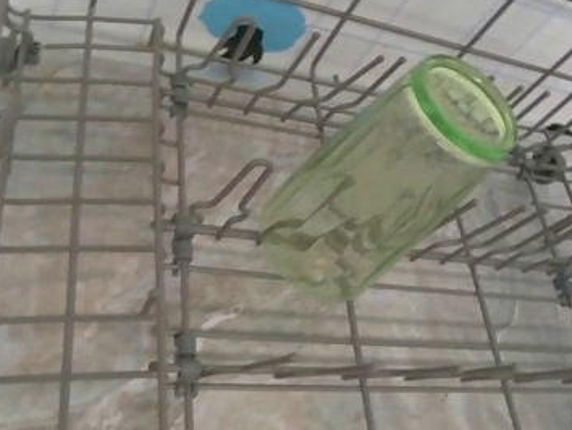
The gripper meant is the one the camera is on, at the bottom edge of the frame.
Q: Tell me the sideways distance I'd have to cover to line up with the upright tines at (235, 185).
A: Should be 0.9 in to the left.
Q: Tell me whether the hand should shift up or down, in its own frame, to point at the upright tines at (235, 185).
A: You'd move down.
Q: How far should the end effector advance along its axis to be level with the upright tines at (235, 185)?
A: Around 13.0 in forward.
